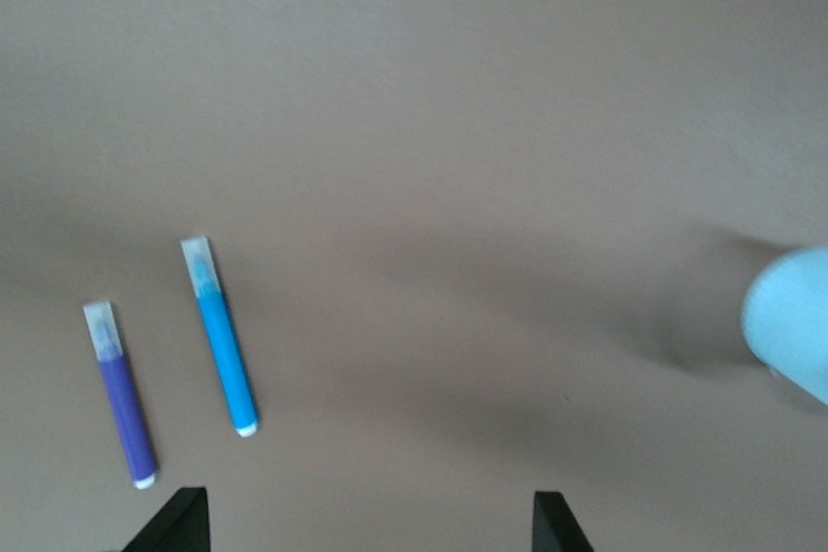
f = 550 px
Quick check: fingertips to the blue marker at (221, 337), along the approach axis, how far (inches)?
=> The gripper's remaining advance to be level with the blue marker at (221, 337) is 7.3in.
How far does the hand have to reach forward to get level with the purple marker at (121, 394) (inches)?
=> Only counting the approach direction, the purple marker at (121, 394) is forward of the fingertip plane by 7.6in.
Relative to my fingertips, how far to the side is the blue marker at (221, 337) (inches)?
=> Measured sideways from the fingers, the position of the blue marker at (221, 337) is 4.2in to the left.
am i left of the purple marker at (121, 394)
Return a boolean.
=> False
Is the light blue cup rightward of where the gripper currently is? Return a boolean.
=> True
How far away from the viewer does the light blue cup sit (inches)?
=> The depth of the light blue cup is 11.0in.
